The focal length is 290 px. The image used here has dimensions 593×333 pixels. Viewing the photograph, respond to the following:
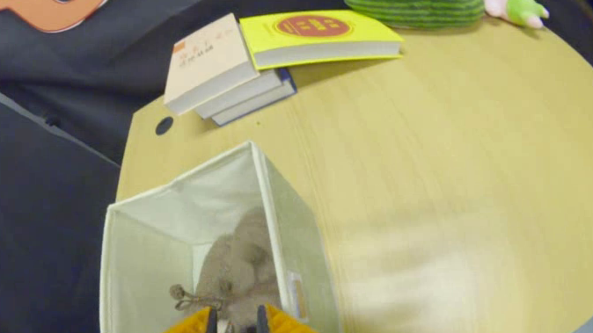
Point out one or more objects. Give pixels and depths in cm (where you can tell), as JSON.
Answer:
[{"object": "grey-brown shoe", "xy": [239, 266]}, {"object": "yellow book", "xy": [318, 38], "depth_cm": 45.1}, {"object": "wooden table", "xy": [455, 183], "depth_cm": 33.1}, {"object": "small pink-green toy", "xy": [515, 4]}, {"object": "pale fabric storage box", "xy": [142, 253], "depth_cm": 28.7}, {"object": "green striped plush", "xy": [415, 1]}]

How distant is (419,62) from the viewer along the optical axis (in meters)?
0.460

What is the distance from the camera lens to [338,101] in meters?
0.474

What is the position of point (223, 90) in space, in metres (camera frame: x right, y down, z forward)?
(-0.115, -0.148, 0.460)

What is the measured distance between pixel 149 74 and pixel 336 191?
677 mm

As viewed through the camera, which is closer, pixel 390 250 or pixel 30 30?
pixel 390 250

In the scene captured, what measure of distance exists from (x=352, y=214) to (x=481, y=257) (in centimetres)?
17.9

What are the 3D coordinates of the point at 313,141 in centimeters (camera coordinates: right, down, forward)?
(2.7, -4.4, 44.6)

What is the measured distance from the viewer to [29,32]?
0.455 metres

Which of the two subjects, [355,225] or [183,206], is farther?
[355,225]

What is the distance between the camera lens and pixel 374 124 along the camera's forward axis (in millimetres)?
426

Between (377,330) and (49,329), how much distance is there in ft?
3.153

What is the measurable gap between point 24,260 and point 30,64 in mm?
698

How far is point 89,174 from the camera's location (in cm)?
82.4

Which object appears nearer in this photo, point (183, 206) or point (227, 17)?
point (183, 206)

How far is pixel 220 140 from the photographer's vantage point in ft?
1.718

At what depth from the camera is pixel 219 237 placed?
358 millimetres

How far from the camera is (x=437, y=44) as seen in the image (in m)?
0.466
